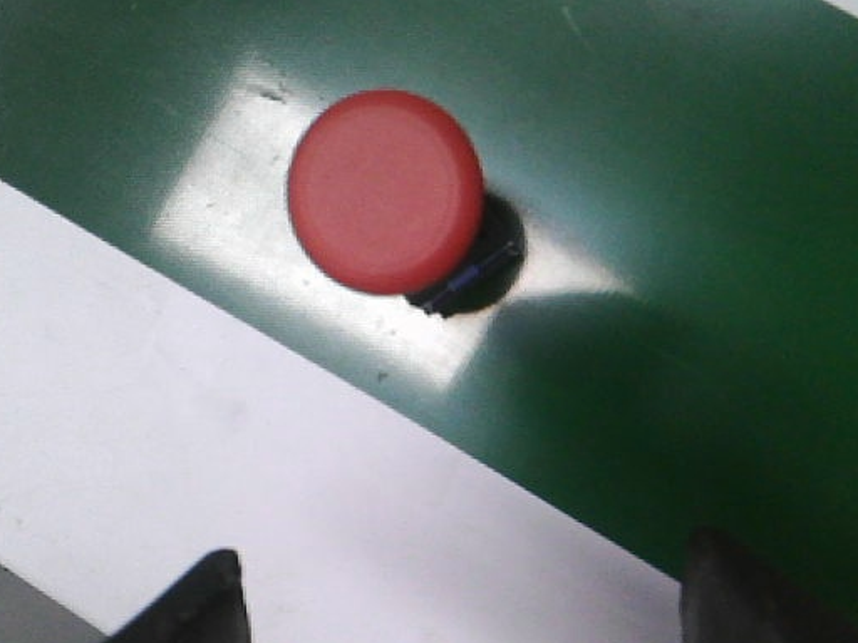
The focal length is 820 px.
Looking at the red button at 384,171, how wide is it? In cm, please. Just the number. 2.5
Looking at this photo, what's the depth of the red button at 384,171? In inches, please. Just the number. 4.2
